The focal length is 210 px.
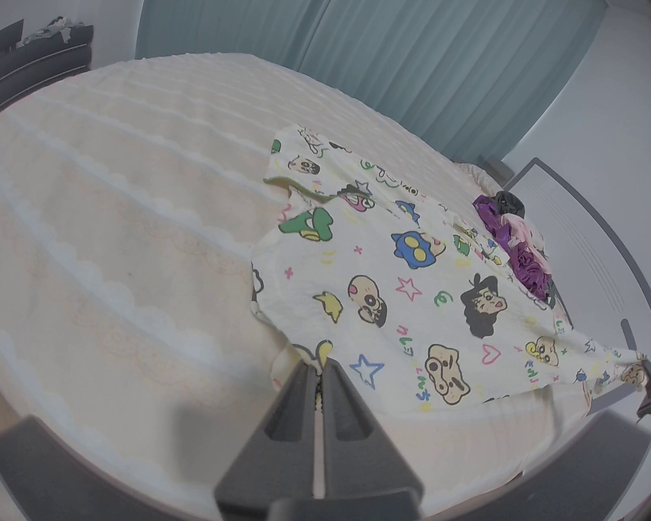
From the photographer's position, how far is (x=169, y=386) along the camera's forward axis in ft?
0.260

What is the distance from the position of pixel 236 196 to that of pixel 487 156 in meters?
2.073

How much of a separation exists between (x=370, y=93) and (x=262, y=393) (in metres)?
1.648

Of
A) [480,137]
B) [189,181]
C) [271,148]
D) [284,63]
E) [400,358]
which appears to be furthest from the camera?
[480,137]

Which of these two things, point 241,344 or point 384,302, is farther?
point 384,302

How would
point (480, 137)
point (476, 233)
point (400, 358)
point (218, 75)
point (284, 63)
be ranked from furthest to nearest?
point (480, 137), point (284, 63), point (218, 75), point (476, 233), point (400, 358)

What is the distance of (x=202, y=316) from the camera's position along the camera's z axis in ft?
0.351

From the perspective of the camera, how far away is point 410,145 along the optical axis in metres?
0.720

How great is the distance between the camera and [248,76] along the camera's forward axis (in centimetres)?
46.6

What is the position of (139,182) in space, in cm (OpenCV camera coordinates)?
(-15.8, -6.5, 13.1)

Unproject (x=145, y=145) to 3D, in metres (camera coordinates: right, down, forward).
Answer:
(-0.190, -0.120, 0.154)

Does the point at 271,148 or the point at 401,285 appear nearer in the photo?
the point at 401,285

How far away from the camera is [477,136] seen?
127.6cm

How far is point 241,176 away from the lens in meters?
0.191

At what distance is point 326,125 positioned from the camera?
409 millimetres

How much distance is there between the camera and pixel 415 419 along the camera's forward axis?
0.121 metres

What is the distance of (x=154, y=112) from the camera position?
7.52 inches

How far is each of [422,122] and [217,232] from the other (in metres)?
1.670

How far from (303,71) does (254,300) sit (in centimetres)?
163.1

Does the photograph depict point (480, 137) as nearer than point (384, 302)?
No

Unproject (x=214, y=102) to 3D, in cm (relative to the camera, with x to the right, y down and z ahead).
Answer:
(-18.7, -27.0, 27.0)

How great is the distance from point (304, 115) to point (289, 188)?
12.09 inches

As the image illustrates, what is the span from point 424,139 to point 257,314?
5.689 ft
